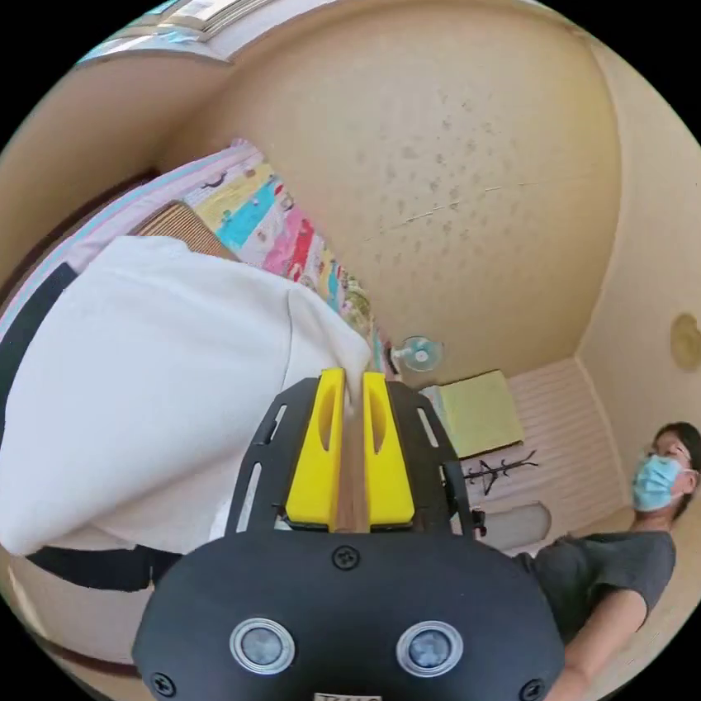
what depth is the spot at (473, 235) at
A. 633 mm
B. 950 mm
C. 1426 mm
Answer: C
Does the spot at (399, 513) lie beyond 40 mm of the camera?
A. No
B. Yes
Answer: B
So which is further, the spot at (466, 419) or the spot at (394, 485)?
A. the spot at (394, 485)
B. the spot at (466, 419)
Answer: B
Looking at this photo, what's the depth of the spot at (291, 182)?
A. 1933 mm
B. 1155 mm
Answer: B
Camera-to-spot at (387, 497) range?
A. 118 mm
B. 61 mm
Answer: B
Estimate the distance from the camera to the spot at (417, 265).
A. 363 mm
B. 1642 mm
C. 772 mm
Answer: B
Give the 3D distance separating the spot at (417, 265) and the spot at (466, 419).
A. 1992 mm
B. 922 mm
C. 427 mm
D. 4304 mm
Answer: A
